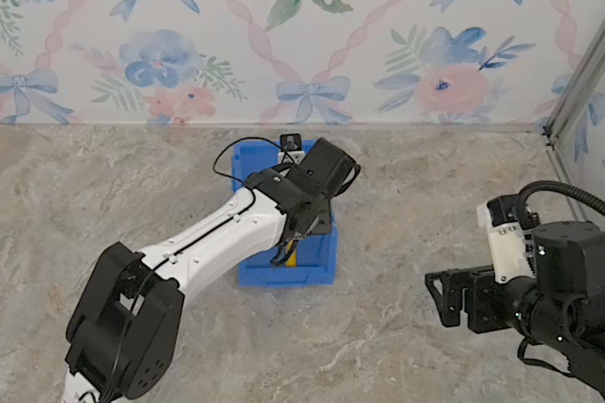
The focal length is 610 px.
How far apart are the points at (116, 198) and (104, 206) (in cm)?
2.7
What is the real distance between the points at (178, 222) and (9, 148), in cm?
38.6
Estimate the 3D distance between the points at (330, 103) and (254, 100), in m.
0.152
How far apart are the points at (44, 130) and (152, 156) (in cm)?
23.3
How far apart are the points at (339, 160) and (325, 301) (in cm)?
32.1
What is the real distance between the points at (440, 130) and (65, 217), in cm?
75.7
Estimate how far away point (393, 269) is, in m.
1.027
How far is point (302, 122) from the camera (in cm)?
125.5
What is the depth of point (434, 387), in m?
0.897
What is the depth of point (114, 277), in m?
0.565
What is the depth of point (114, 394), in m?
0.572
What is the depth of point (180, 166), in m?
1.167
